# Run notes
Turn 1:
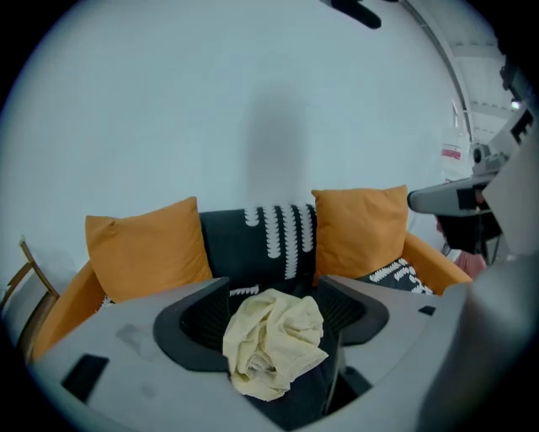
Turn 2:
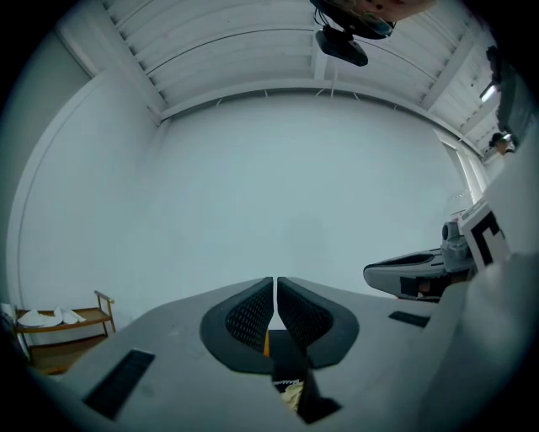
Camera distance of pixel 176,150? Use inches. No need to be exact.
36
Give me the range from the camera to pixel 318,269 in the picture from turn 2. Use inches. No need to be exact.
25
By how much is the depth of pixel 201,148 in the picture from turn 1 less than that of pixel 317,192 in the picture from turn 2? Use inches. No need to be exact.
17
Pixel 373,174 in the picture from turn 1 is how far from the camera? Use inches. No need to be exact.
21
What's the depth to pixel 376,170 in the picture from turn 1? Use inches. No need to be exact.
21
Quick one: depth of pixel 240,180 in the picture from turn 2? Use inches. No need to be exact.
31
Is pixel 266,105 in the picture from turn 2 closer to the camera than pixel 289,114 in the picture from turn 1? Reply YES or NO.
NO
